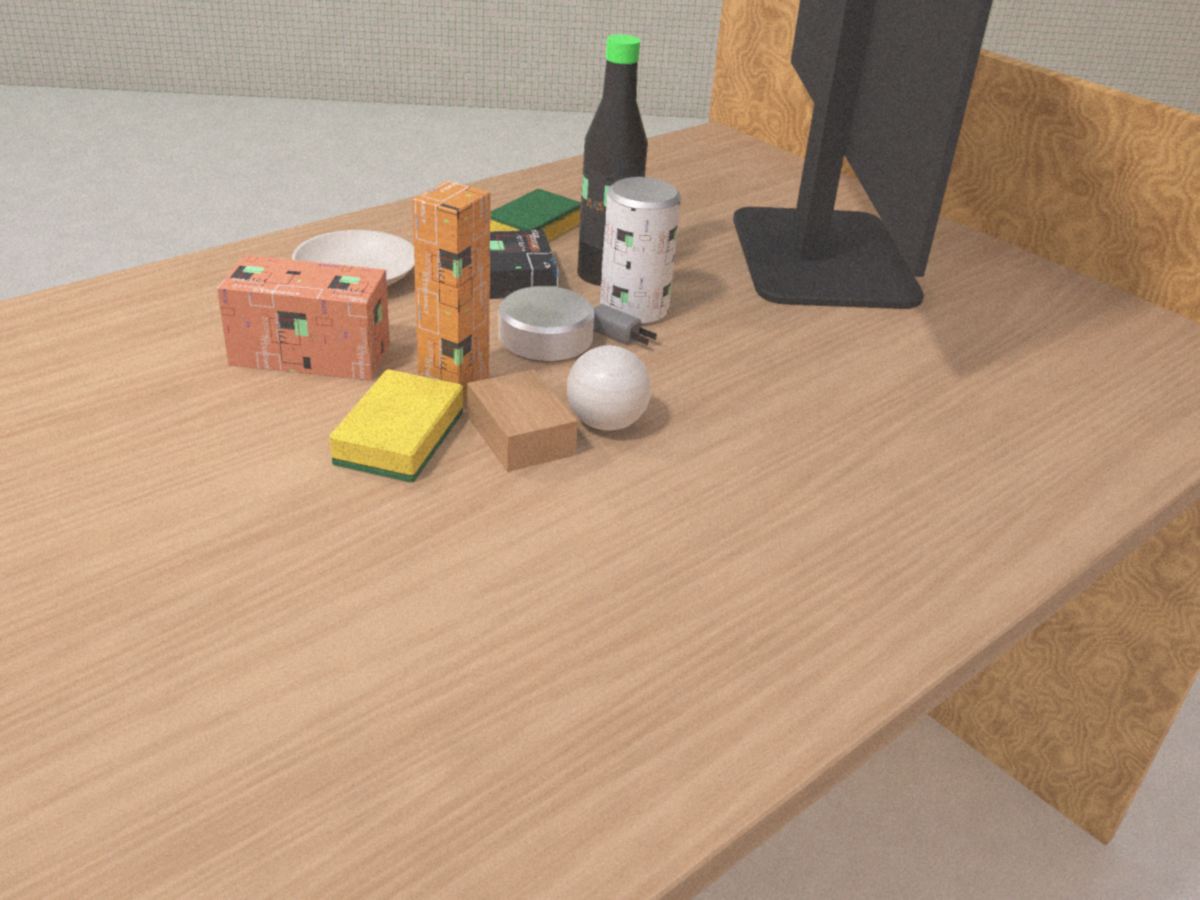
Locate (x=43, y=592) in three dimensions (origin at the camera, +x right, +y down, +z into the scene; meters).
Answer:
(-0.356, 0.091, 0.728)

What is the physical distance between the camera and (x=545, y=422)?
864 mm

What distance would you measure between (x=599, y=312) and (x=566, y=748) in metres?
0.486

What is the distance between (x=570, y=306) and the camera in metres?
1.013

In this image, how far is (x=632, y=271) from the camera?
1.029 meters

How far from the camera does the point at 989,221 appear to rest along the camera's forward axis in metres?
1.282

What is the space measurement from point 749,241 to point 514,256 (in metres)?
0.268

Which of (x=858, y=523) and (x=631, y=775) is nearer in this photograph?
(x=631, y=775)

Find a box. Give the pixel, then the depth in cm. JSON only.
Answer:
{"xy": [520, 262], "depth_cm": 108.8}

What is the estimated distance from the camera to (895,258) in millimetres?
1198

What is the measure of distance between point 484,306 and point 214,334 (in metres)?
0.262

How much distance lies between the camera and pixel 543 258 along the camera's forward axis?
109.8 centimetres

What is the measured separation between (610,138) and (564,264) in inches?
6.23

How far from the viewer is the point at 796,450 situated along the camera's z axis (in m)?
0.912

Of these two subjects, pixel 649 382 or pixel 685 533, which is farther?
pixel 649 382

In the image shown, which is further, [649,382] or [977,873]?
[977,873]

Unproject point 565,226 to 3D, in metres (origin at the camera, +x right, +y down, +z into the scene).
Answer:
(-0.037, -0.239, 1.217)

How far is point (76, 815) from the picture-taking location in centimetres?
59.5

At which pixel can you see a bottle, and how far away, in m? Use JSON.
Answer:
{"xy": [610, 150], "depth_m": 1.046}
